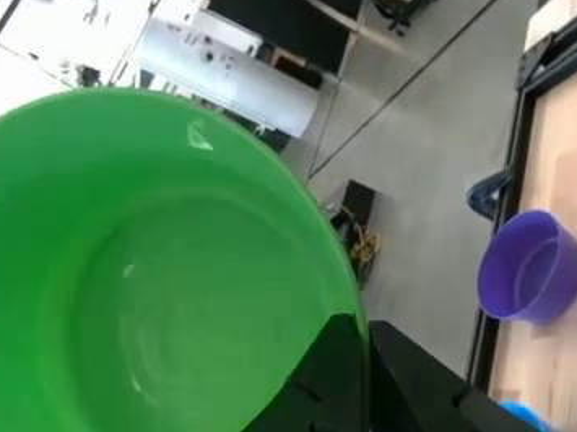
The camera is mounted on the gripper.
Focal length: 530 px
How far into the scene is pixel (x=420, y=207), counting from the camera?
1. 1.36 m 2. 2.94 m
2

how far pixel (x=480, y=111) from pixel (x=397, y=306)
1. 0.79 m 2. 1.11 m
2

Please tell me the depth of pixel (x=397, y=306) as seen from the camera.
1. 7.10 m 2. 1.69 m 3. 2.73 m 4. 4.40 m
3

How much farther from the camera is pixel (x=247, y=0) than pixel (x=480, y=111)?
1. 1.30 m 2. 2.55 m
2

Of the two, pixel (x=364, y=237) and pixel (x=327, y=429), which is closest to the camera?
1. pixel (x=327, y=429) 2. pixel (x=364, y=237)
1

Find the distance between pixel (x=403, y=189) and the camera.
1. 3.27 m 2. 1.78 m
1

